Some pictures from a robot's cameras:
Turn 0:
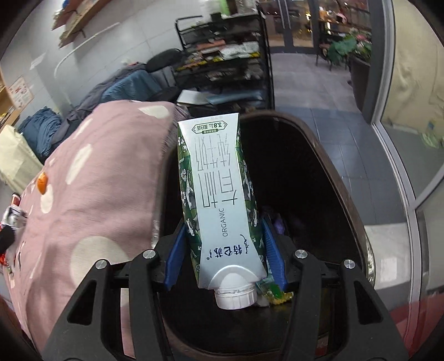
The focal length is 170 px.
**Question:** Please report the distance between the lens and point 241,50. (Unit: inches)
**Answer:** roughly 18.1 in

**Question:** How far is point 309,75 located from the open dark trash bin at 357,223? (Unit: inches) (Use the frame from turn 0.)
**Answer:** roughly 108.7 in

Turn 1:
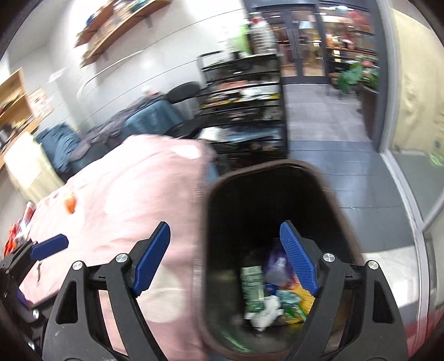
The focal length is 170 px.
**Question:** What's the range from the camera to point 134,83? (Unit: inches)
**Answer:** roughly 51.3 in

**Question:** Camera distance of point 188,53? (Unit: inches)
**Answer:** roughly 40.0 in

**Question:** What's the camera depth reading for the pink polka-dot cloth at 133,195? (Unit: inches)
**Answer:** roughly 9.7 in

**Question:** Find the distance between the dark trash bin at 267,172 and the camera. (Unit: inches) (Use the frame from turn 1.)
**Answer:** roughly 12.3 in

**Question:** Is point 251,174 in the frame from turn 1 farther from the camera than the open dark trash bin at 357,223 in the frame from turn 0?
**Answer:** yes

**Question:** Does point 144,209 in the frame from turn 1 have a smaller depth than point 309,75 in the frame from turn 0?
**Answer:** yes

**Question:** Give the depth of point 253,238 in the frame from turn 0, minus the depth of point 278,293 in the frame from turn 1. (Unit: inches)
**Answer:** -8.5 in

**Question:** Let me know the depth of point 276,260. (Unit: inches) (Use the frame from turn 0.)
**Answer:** roughly 3.0 in

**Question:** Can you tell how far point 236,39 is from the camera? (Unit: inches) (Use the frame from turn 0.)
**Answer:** roughly 19.4 in

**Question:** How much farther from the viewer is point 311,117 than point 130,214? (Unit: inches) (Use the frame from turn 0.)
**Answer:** roughly 43.0 in

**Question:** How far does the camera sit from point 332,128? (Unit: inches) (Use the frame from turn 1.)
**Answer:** roughly 65.9 in

